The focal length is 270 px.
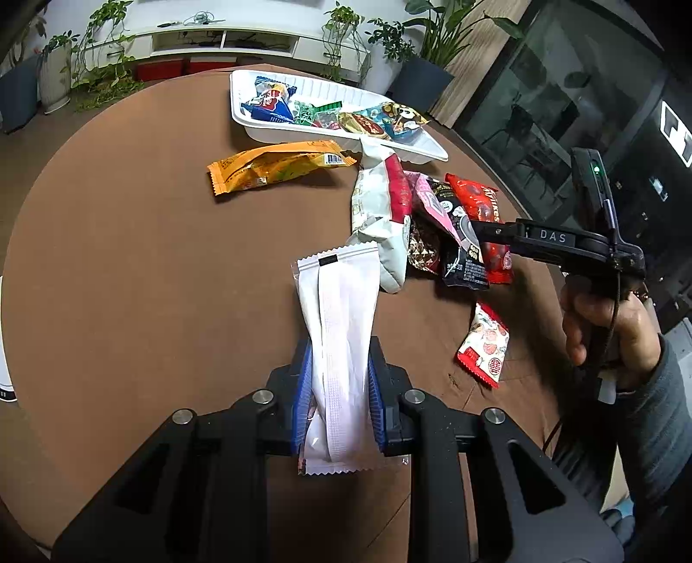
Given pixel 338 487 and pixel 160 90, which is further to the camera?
pixel 160 90

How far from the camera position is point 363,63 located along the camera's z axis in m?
1.45

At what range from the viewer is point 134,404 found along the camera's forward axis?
94 mm

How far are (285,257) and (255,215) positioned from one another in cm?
4.2

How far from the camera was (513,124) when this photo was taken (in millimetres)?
1761

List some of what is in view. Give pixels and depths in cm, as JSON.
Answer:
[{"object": "orange packet", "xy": [277, 166], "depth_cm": 18.6}, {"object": "white packet", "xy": [339, 338], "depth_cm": 11.7}, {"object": "small red-and-white packet", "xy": [484, 346], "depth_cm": 16.8}, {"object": "white tray", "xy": [346, 134], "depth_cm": 23.4}, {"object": "round brown table", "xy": [129, 260], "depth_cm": 12.9}]

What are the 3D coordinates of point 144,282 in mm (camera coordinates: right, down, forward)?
(-114, 3, 127)

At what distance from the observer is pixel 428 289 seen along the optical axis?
19.8 centimetres

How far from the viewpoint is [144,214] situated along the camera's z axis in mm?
148

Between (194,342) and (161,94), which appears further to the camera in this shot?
(161,94)

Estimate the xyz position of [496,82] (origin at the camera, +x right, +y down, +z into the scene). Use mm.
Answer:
(1488, -1831, 1674)

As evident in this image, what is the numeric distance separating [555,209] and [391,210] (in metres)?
2.43

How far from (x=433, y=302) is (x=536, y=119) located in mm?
2612

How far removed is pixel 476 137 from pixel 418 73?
95.9 cm

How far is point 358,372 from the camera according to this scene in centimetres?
10.5

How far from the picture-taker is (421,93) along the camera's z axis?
5.440 feet

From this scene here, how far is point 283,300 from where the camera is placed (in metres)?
0.15

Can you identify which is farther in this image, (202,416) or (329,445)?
(329,445)
